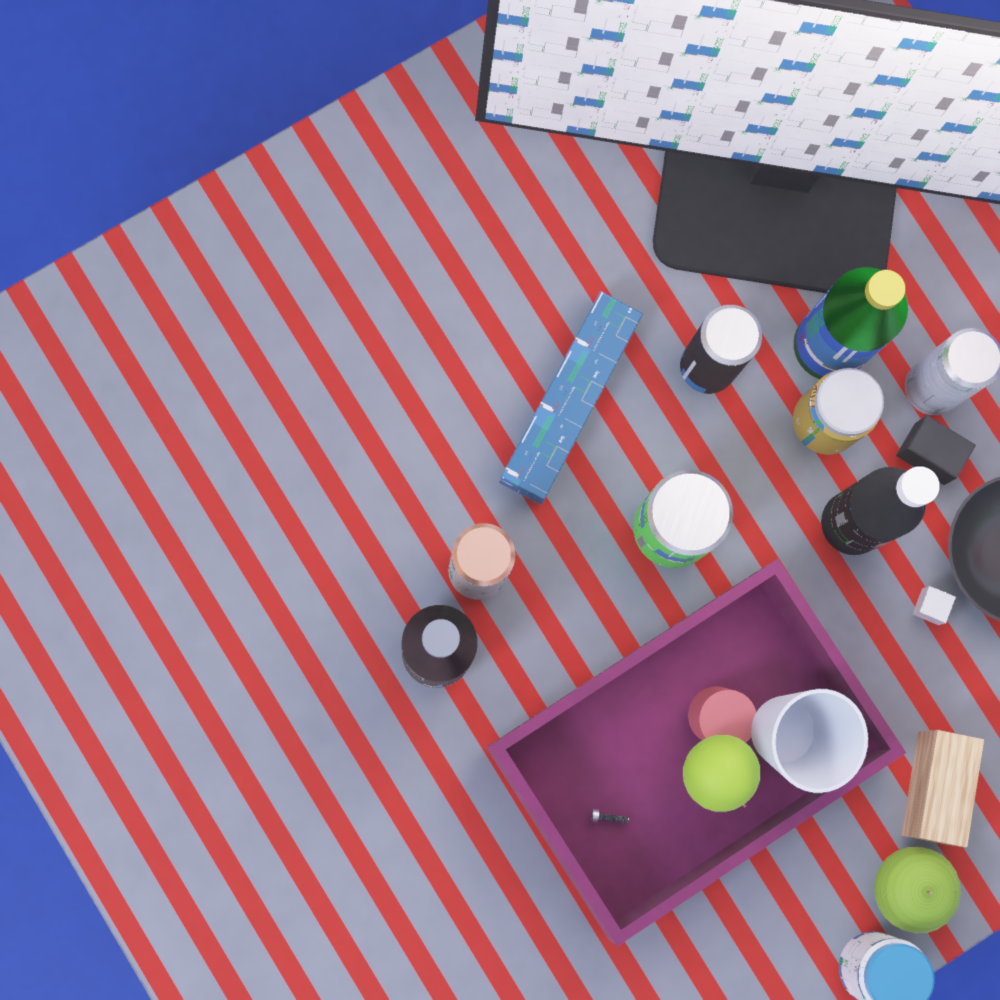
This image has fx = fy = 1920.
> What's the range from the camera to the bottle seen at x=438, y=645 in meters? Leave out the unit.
1.54
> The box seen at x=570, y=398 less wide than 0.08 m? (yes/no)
yes
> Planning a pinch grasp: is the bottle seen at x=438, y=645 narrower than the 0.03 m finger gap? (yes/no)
no
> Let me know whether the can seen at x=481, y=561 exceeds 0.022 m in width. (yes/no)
yes
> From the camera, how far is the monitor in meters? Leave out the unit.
1.58
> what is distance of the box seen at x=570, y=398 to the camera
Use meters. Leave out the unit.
1.73
